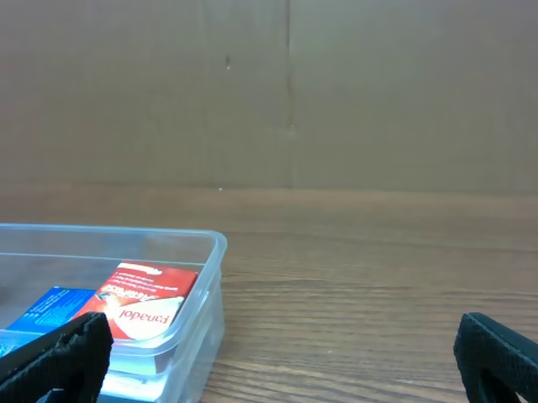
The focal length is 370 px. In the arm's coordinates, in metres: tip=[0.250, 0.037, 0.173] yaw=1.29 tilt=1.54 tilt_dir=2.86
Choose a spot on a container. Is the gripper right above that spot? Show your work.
Container: pixel (28, 258)
Spot straight below the gripper: below the picture
Offset right in the picture ≈ -0.268 m
Offset up in the picture ≈ 0.237 m
Picture right, in the arm's axes = (cos(yaw), sin(yaw)) = (cos(1.29), sin(1.29)) = (0.277, 0.961)
Picture up, in the arm's axes = (-sin(yaw), cos(yaw)) = (-0.961, 0.277)
Move = offset right * picture right + offset up * picture up = -0.268 * (0.277, 0.961) + 0.237 * (-0.961, 0.277) = (-0.302, -0.192) m
Goal = tip + move = (0.250, 0.037) + (-0.302, -0.192) = (-0.052, -0.155) m
Length of the move = sqrt((-0.302)^2 + (-0.192)^2) = 0.358 m
Lined up (within 0.02 m)? 0.358 >= 0.02, so no
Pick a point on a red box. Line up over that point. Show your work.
Red box: pixel (142, 292)
Spot straight below the gripper: below the picture
Offset right in the picture ≈ -0.116 m
Offset up in the picture ≈ 0.158 m
Picture right, in the arm's axes = (cos(yaw), sin(yaw)) = (cos(1.29), sin(1.29)) = (0.277, 0.961)
Picture up, in the arm's axes = (-sin(yaw), cos(yaw)) = (-0.961, 0.277)
Move = offset right * picture right + offset up * picture up = -0.116 * (0.277, 0.961) + 0.158 * (-0.961, 0.277) = (-0.184, -0.068) m
Goal = tip + move = (0.250, 0.037) + (-0.184, -0.068) = (0.066, -0.031) m
Length of the move = sqrt((-0.184)^2 + (-0.068)^2) = 0.196 m
Lined up before moving (within 0.02 m)? 0.196 >= 0.02, so no
